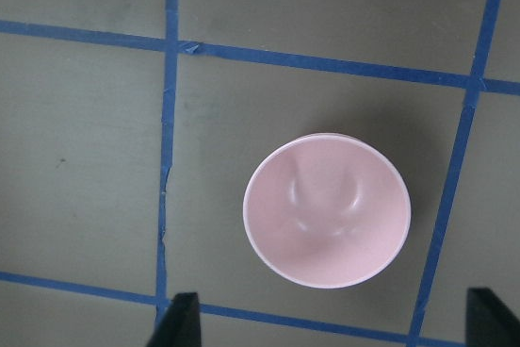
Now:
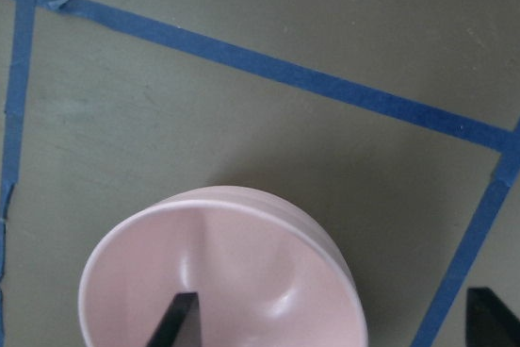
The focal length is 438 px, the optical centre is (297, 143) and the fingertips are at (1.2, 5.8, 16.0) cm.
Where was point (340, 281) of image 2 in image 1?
[390, 171]
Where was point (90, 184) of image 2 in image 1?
[220, 157]
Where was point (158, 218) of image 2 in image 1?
[277, 158]
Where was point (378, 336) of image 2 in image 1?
[414, 220]
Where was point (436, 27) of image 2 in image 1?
[415, 24]
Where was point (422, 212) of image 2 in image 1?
[426, 134]
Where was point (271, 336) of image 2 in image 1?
[350, 224]
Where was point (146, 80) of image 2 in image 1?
[249, 86]
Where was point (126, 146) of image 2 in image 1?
[241, 128]
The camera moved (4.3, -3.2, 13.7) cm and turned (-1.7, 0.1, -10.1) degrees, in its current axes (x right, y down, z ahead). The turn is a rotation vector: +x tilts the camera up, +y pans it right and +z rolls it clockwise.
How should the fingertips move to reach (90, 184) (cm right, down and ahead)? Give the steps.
In image 1: (220, 157)
Lens distortion: small
Without the rotation = (220, 157) rotated by (1.7, -0.1, 10.1) degrees = (219, 130)
Shift in x = 219 - 90 = 129 px
Pixels from centre = 219 - 297 = -78 px
Depth = (focal length · move right - pixels from centre · move ahead) / shift = (438 · 4.3 - (-78) · 13.7) / 129 = (1883.4 - (-1068.6)) / 129 = 2952 / 129 = 22.9 cm
Right of the camera = (x - centre x) · depth / focal length = (90 - 297) · 22.9 / 438 = -10.8 cm
Down from the camera = (y - centre y) · depth / focal length = (184 - 143) · 22.9 / 438 = 2.1 cm
Offset = (right, down, depth) - fingertips = (-10.8, 2.1, 22.9) - (1.2, 5.8, 16.0) = (-12.0, -3.7, 6.9) cm
Would closing now pinch that exact spot? no
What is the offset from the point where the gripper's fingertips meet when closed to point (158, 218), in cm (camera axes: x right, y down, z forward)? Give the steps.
In image 1: (277, 158)
Lens distortion: small
Without the rotation = (277, 158) rotated by (1.7, -0.1, 10.1) degrees = (275, 141)
Shift in x = 275 - 158 = 117 px
Pixels from centre = 275 - 297 = -22 px
Depth = (focal length · move right - pixels from centre · move ahead) / shift = (438 · 4.3 - (-22) · 13.7) / 117 = (1883.4 - (-301.4)) / 117 = 2184.8 / 117 = 18.7 cm
Right of the camera = (x - centre x) · depth / focal length = (158 - 297) · 18.7 / 438 = -5.9 cm
Down from the camera = (y - centre y) · depth / focal length = (218 - 143) · 18.7 / 438 = 3.2 cm
Offset = (right, down, depth) - fingertips = (-5.9, 3.2, 18.7) - (1.2, 5.8, 16.0) = (-7.1, -2.6, 2.7) cm
Would closing now pinch that exact spot? no
